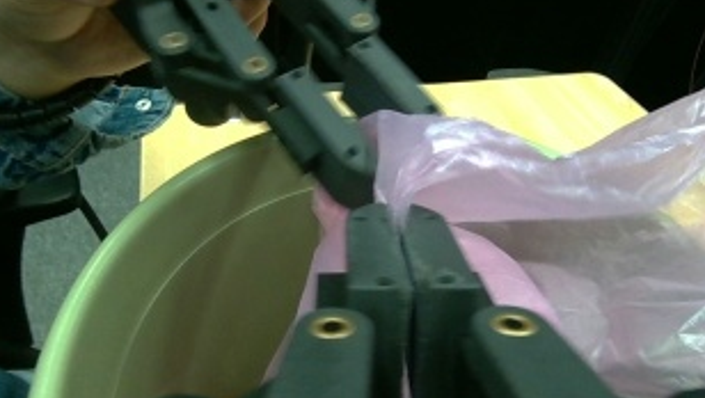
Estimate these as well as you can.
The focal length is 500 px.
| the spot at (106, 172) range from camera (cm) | 136 |
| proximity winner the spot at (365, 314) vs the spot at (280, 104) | spot at (365, 314) |
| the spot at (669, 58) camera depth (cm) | 146 |
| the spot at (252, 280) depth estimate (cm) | 23 |
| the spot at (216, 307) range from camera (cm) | 22 |
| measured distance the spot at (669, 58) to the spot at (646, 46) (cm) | 7 |
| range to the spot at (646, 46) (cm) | 149 |
